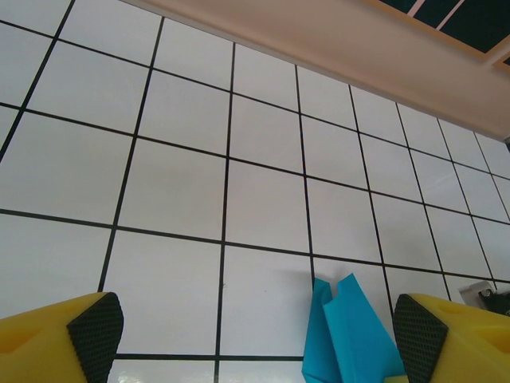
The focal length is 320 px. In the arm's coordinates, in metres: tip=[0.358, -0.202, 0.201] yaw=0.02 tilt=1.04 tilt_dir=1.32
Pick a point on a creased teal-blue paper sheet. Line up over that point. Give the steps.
Creased teal-blue paper sheet: at (349, 349)
Where the gripper would land: (155, 347)
Offset right in the picture ≈ 0.174 m
Offset up in the picture ≈ 0.003 m
Picture right, in the arm's axes = (cos(yaw), sin(yaw)) = (cos(0.02), sin(0.02)) = (1.000, 0.020)
Picture up, in the arm's axes = (-sin(yaw), cos(yaw)) = (-0.020, 1.000)
Move = offset right · picture right + offset up · picture up = 0.174 · (1.000, 0.020) + 0.003 · (-0.020, 1.000) = (0.174, 0.006) m
Target = tip + move = (0.358, -0.202) + (0.174, 0.006) = (0.532, -0.196) m
Distance to move = √(0.174² + 0.006²) = 0.174 m
Lined up already (within 0.02 m)? 0.174 ≥ 0.02, so no
